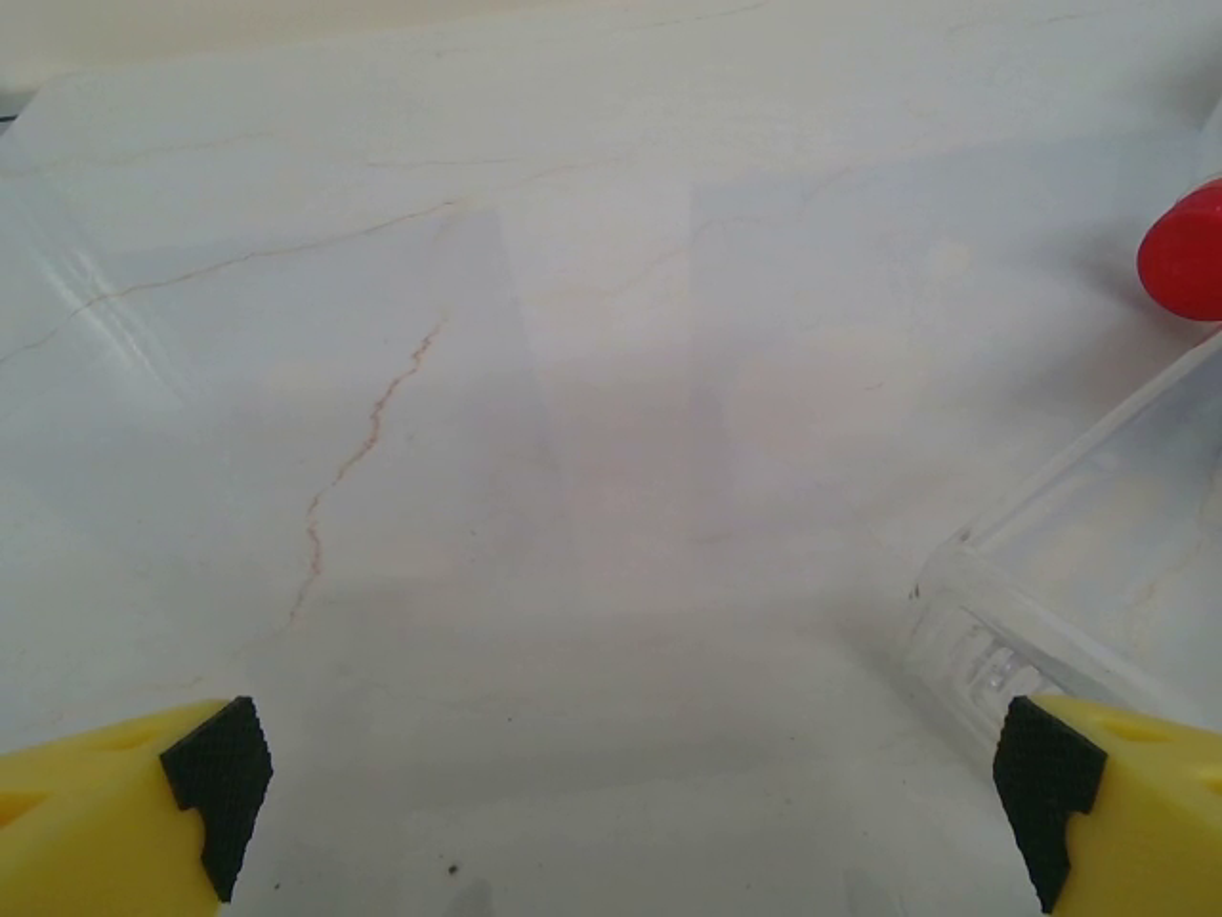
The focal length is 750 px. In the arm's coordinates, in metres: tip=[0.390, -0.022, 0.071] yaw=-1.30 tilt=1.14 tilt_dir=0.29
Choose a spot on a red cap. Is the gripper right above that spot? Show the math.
Red cap: at (1184, 249)
Spot straight below the gripper: (646, 843)
Error right in the picture ≈ 0.139 m
Error up in the picture ≈ 0.123 m
Picture right, in the arm's axes = (cos(yaw), sin(yaw)) = (cos(-1.30), sin(-1.30)) = (0.267, -0.964)
Picture up, in the arm's axes = (-sin(yaw), cos(yaw)) = (0.964, 0.267)
Move = error right * picture right + error up * picture up = 0.139 * (0.267, -0.964) + 0.123 * (0.964, 0.267) = (0.156, -0.101) m
Goal = tip + move = (0.390, -0.022) + (0.156, -0.101) = (0.546, -0.123) m
Distance to move = sqrt(0.156^2 + (-0.101)^2) = 0.186 m
Lined up (within 0.02 m)? 0.186 >= 0.02, so no
